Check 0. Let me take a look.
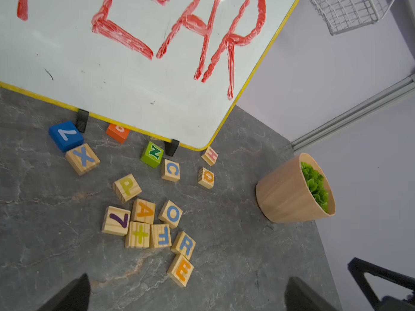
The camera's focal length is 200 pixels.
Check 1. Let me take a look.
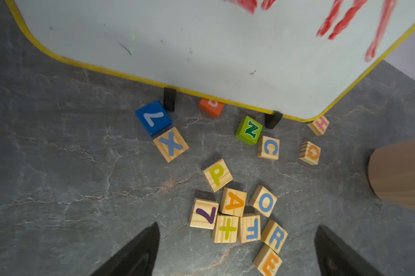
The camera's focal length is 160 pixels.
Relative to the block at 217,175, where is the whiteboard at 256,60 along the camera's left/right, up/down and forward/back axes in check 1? 4.6 cm right / 12.7 cm up / 2.4 cm back
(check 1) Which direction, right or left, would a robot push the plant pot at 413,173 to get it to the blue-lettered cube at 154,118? Left
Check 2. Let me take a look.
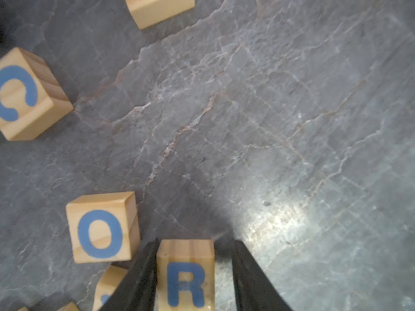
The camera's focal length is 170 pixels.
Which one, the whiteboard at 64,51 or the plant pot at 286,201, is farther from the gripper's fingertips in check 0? The plant pot
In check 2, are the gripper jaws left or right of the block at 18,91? Right
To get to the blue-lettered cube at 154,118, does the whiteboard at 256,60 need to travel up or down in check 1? Down
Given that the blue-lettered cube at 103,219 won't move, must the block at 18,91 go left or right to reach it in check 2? Right
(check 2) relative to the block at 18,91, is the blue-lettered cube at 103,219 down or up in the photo Down
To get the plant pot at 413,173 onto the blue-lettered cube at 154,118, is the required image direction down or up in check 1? Up
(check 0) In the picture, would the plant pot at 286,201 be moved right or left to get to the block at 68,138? Left
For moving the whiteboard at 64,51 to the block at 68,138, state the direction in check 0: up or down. Down
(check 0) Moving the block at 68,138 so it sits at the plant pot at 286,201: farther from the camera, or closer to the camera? Farther
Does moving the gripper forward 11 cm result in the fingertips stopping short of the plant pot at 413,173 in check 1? Yep
